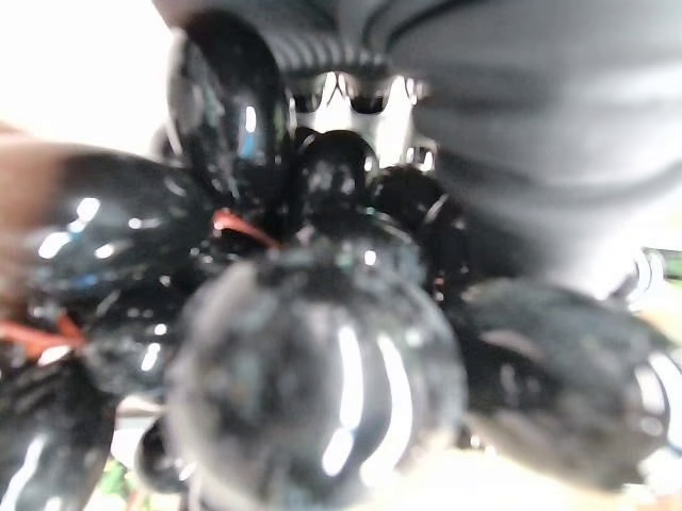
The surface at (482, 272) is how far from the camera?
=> ~8 centimeters
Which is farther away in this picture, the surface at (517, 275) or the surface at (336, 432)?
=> The surface at (517, 275)
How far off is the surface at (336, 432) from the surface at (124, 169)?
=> ~5 centimeters
